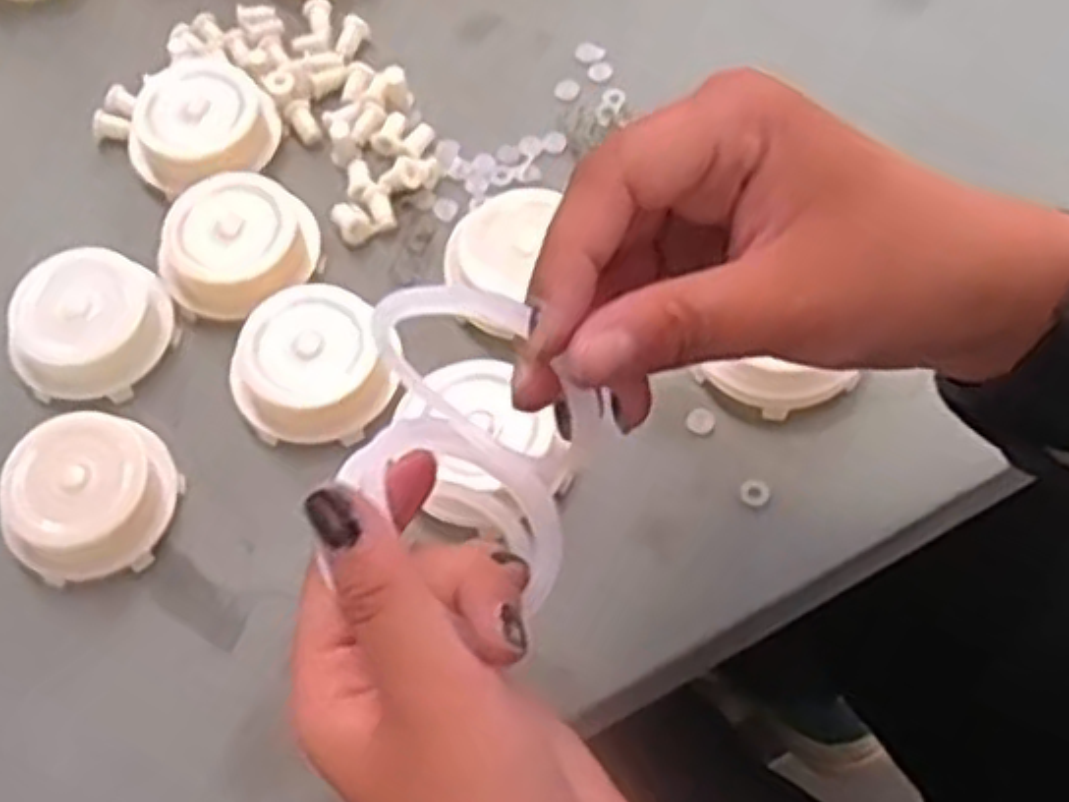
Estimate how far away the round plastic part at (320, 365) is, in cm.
39.2
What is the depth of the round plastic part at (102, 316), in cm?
40.4
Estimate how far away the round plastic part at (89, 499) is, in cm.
37.4
